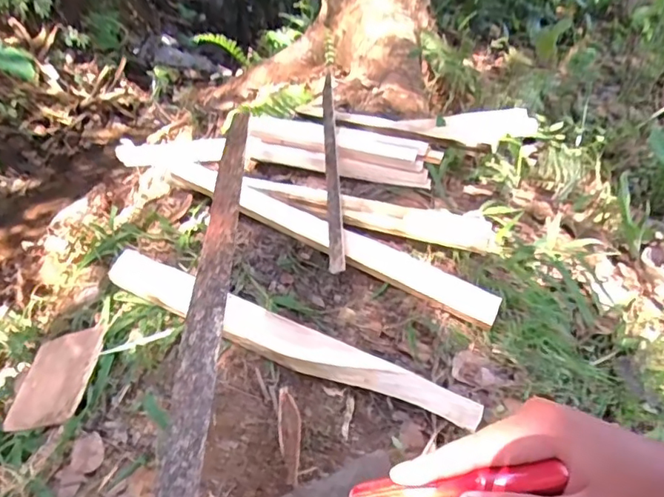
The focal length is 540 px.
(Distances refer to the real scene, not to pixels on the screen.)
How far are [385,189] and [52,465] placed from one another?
30.08 inches

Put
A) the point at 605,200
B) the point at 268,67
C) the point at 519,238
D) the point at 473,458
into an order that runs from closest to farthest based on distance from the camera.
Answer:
1. the point at 473,458
2. the point at 519,238
3. the point at 605,200
4. the point at 268,67

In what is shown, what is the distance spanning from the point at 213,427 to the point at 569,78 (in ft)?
7.778

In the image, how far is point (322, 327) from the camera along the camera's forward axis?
3.037 feet

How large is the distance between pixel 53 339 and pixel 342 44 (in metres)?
1.438

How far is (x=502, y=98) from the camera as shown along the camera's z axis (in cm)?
157.1

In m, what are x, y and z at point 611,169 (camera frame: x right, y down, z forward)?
(0.874, -0.245, 1.687)

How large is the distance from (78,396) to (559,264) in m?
0.899

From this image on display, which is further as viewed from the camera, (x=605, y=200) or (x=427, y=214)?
(x=605, y=200)

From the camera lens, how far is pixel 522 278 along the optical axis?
1033 mm

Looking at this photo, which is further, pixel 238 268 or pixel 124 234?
pixel 124 234

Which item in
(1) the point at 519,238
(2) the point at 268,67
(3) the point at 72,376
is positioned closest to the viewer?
(3) the point at 72,376

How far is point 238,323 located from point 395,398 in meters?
0.280

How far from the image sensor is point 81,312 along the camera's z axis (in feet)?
3.536

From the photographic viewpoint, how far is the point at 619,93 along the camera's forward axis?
233.0 centimetres

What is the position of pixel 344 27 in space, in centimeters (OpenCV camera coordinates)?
(4.7, -80.7, 196.9)

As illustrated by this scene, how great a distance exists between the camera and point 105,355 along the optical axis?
94.6cm

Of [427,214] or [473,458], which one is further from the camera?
[427,214]

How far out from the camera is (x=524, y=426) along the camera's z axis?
0.311m

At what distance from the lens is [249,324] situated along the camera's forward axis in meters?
0.885

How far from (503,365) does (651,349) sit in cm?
27.5

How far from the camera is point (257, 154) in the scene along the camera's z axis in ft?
4.005

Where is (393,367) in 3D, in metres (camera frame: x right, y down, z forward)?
(0.091, 0.177, 0.804)
